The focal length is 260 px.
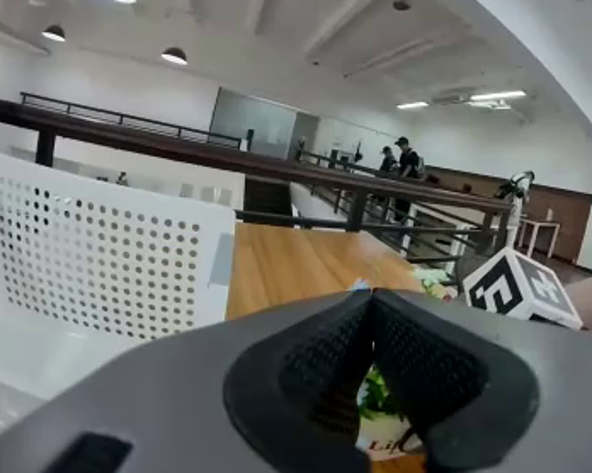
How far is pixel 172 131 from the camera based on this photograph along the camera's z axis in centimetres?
592.3

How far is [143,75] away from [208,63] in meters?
1.64

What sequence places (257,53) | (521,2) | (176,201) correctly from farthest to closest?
1. (257,53)
2. (521,2)
3. (176,201)

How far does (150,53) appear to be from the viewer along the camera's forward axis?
16.181 ft

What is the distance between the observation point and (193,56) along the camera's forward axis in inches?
199.95

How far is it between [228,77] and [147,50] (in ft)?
6.97

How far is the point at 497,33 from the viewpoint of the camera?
3.163 feet

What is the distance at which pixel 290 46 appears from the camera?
518.5cm

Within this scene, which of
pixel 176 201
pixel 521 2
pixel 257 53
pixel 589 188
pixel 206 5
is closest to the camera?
pixel 176 201

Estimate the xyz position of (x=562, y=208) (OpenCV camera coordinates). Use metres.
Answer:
(4.916, -0.185, 3.211)

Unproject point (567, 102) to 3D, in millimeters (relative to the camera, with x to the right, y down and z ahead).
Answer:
(2610, -1161, 1351)

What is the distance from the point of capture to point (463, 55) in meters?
3.05

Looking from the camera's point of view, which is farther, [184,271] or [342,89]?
[342,89]

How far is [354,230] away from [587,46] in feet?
11.48

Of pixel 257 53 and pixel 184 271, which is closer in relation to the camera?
pixel 184 271

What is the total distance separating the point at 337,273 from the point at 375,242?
13.33 inches

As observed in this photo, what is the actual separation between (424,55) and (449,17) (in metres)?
1.25

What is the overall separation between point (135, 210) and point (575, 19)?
144.70 inches

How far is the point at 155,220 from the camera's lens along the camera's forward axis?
29.8 centimetres

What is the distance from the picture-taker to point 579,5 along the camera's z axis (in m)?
0.85

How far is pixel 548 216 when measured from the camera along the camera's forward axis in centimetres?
340.1

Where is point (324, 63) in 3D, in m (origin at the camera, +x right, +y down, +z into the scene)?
(0.503, -4.229, 5.403)

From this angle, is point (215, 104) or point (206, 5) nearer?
point (206, 5)
